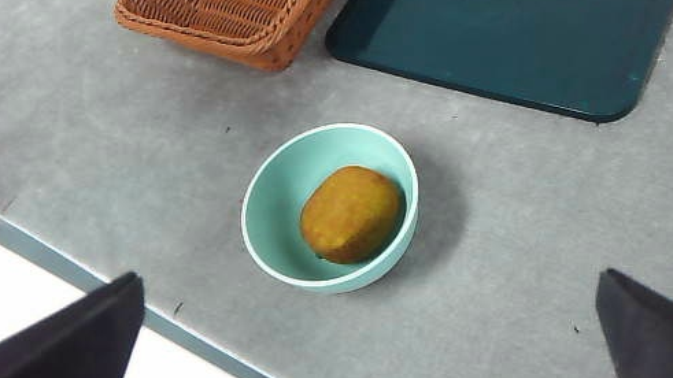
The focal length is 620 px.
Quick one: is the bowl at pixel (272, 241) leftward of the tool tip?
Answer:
Yes.
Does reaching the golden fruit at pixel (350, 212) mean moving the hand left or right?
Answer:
Left.
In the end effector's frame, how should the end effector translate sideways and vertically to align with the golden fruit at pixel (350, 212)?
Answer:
1.3 cm left and 11.7 cm down.
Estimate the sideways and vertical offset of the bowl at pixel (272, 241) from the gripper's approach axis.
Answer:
6.7 cm left and 14.2 cm down.
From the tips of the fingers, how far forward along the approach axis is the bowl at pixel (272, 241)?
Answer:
26.1 cm.
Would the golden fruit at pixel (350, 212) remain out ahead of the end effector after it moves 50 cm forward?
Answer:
No.
